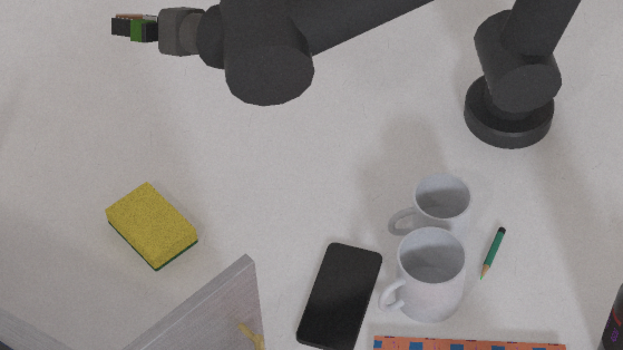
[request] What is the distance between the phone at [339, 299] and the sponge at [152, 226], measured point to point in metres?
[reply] 0.27 m.
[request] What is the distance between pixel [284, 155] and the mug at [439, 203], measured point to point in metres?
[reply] 0.23 m.
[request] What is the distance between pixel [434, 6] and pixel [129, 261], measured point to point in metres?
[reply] 0.64 m.
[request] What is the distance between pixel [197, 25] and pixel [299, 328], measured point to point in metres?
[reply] 0.40 m.
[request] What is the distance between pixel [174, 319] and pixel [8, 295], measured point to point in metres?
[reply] 0.44 m.
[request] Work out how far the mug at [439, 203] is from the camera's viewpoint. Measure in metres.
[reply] 1.50 m.
